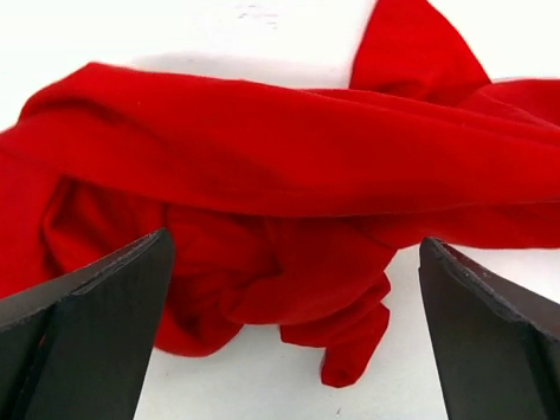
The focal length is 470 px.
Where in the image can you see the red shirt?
(291, 163)

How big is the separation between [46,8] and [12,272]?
0.503 feet

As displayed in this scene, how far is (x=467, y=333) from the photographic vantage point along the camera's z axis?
0.103 metres

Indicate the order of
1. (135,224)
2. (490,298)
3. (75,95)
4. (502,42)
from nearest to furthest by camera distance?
1. (490,298)
2. (75,95)
3. (135,224)
4. (502,42)

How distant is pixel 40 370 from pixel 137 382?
49mm

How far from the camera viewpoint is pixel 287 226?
0.278 meters

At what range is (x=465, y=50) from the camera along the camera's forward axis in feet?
1.159

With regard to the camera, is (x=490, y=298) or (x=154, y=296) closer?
(x=490, y=298)

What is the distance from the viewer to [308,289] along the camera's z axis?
26.8 cm

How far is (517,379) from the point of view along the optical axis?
7.7 centimetres

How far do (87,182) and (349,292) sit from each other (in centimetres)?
16.3

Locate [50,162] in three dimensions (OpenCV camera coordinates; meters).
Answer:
(-0.118, -0.025, 0.245)

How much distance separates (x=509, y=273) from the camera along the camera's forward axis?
14.34 inches

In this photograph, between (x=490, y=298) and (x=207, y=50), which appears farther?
(x=207, y=50)

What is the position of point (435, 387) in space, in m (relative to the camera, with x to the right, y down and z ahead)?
(0.115, 0.132, 0.341)

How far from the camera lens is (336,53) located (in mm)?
328

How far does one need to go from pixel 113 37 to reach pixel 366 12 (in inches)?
7.03

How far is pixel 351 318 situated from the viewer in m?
0.296
